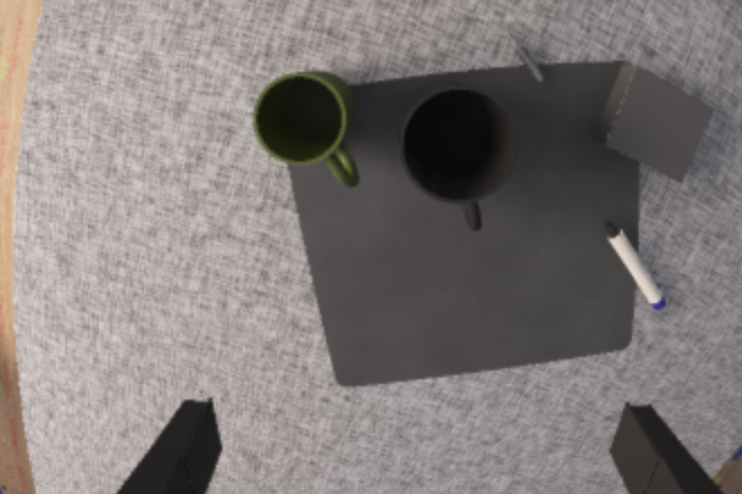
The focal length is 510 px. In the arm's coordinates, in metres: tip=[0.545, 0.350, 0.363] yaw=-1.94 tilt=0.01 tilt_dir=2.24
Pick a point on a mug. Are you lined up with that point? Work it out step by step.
Mug: at (457, 144)
Spot straight below the gripper: (402, 158)
Offset right in the image ≈ 0.050 m
Offset up in the image ≈ 0.015 m
Image right, in the arm's axes = (cos(yaw), sin(yaw)) = (cos(-1.94), sin(-1.94)) = (-0.361, -0.933)
Image up, in the arm's axes = (-sin(yaw), cos(yaw)) = (0.933, -0.361)
Move = offset right * image right + offset up * image up = 0.050 * (-0.361, -0.933) + 0.015 * (0.933, -0.361) = (-0.004, -0.052) m
Goal = tip + move = (0.545, 0.350) + (-0.004, -0.052) = (0.541, 0.298) m
Distance to move = sqrt((-0.004)^2 + (-0.052)^2) = 0.052 m
Lined up (within 0.02 m)? 0.052 >= 0.02, so no
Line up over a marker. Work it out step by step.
Marker: at (635, 266)
Spot straight below the gripper: (402, 158)
Offset right in the image ≈ 0.241 m
Offset up in the image ≈ -0.092 m
Image right, in the arm's axes = (cos(yaw), sin(yaw)) = (cos(-1.94), sin(-1.94)) = (-0.361, -0.933)
Image up, in the arm's axes = (-sin(yaw), cos(yaw)) = (0.933, -0.361)
Move = offset right * image right + offset up * image up = 0.241 * (-0.361, -0.933) + (-0.092) * (0.933, -0.361) = (-0.173, -0.192) m
Goal = tip + move = (0.545, 0.350) + (-0.173, -0.192) = (0.372, 0.158) m
Distance to move = sqrt((-0.173)^2 + (-0.192)^2) = 0.258 m
Already lined up (within 0.02 m)? 0.258 >= 0.02, so no
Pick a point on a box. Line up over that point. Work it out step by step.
Box: at (653, 122)
Spot straight below the gripper: (402, 158)
Offset right in the image ≈ 0.225 m
Offset up in the image ≈ 0.055 m
Image right, in the arm's axes = (cos(yaw), sin(yaw)) = (cos(-1.94), sin(-1.94)) = (-0.361, -0.933)
Image up, in the arm's axes = (-sin(yaw), cos(yaw)) = (0.933, -0.361)
Move = offset right * image right + offset up * image up = 0.225 * (-0.361, -0.933) + 0.055 * (0.933, -0.361) = (-0.030, -0.230) m
Goal = tip + move = (0.545, 0.350) + (-0.030, -0.230) = (0.515, 0.120) m
Distance to move = sqrt((-0.030)^2 + (-0.230)^2) = 0.232 m
Already lined up (within 0.02 m)? 0.232 >= 0.02, so no
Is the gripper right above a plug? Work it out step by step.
Plug: at (527, 59)
Spot straight below the gripper: (402, 158)
Offset right in the image ≈ 0.107 m
Offset up in the image ≈ 0.097 m
Image right, in the arm's axes = (cos(yaw), sin(yaw)) = (cos(-1.94), sin(-1.94)) = (-0.361, -0.933)
Image up, in the arm's axes = (-sin(yaw), cos(yaw)) = (0.933, -0.361)
Move = offset right * image right + offset up * image up = 0.107 * (-0.361, -0.933) + 0.097 * (0.933, -0.361) = (0.052, -0.135) m
Goal = tip + move = (0.545, 0.350) + (0.052, -0.135) = (0.597, 0.215) m
Distance to move = sqrt(0.052^2 + (-0.135)^2) = 0.145 m
Lined up (within 0.02 m)? 0.145 >= 0.02, so no
